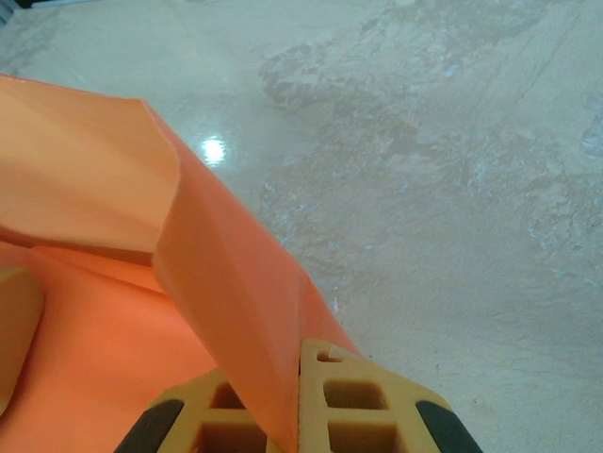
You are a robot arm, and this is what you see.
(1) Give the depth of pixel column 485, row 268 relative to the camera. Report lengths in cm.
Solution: The camera is 23.5 cm from pixel column 485, row 268.
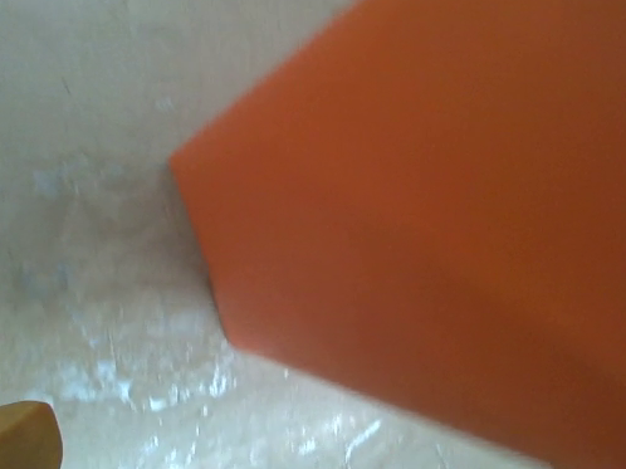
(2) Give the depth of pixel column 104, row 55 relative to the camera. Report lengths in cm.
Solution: The camera is 15.1 cm from pixel column 104, row 55.
